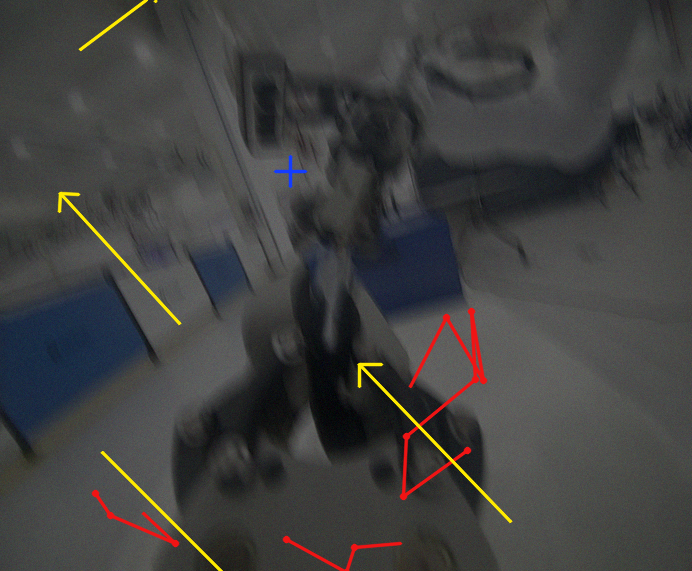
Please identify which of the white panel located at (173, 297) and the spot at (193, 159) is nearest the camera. white panel located at (173, 297)
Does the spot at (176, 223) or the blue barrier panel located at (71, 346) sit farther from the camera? spot at (176, 223)
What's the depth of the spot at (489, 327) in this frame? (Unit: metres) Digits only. 0.50
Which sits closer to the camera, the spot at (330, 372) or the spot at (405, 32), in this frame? spot at (330, 372)
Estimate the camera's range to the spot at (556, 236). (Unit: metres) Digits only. 2.54
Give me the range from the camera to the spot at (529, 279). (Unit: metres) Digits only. 1.91
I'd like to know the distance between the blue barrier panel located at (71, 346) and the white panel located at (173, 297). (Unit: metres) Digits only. 1.41
